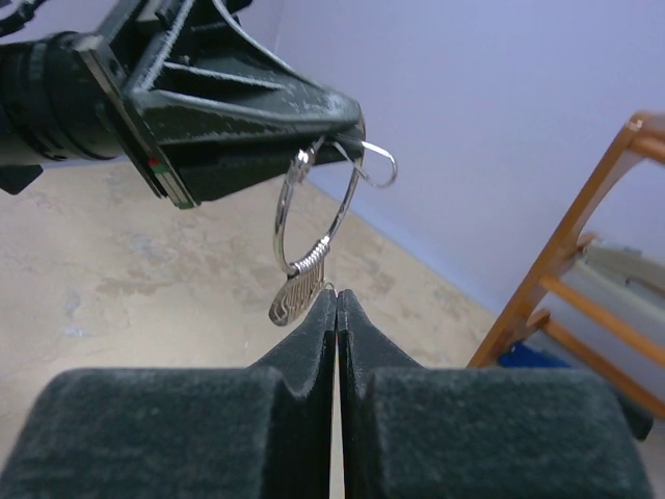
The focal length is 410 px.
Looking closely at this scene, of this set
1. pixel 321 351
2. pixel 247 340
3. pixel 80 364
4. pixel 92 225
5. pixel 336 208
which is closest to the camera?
pixel 321 351

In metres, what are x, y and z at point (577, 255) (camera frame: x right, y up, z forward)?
(0.243, 0.000, 0.414)

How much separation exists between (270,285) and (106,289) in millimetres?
181

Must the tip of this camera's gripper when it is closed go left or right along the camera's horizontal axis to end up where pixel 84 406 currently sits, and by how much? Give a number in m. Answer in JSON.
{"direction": "left", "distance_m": 0.019}

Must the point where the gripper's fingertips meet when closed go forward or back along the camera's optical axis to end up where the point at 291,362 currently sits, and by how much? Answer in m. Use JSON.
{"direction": "back", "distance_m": 0.067}

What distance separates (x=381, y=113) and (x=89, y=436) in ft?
2.26

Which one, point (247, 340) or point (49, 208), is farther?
point (49, 208)

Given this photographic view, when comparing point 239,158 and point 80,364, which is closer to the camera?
point 239,158

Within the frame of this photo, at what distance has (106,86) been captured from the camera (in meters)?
0.15

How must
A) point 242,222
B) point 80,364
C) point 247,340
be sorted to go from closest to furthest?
point 80,364
point 247,340
point 242,222

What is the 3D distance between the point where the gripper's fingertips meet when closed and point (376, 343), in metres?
0.06

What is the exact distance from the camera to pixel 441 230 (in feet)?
2.12

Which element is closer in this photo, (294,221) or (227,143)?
(227,143)

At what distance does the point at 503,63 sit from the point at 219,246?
44.2 centimetres

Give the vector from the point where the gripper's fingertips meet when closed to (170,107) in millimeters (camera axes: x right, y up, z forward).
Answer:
(-60, 69, -3)

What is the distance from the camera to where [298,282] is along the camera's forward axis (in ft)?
0.67

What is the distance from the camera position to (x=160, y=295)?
1.464 feet

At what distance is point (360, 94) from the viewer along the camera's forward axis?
27.15 inches

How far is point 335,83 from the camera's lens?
2.361 feet

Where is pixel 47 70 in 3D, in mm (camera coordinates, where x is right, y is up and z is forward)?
(-126, 80, 174)

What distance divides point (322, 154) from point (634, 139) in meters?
0.27

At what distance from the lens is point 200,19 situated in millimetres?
190

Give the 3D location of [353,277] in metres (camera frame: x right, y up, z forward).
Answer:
(0.020, -0.031, 0.569)

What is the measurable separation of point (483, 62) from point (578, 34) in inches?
4.47

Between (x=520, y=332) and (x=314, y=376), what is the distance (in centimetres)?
46.4

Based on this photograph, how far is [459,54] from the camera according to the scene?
1.841 feet

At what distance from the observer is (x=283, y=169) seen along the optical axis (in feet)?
0.56
